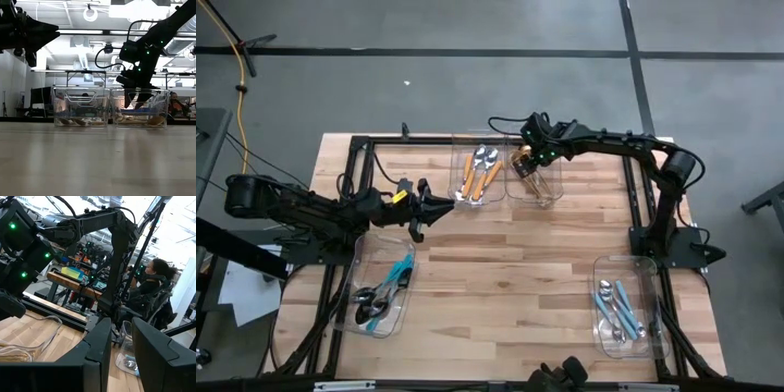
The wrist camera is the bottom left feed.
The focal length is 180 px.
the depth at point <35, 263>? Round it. 35cm
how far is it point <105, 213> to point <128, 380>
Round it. 46cm
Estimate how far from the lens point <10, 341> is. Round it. 44cm
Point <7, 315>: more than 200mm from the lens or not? Yes
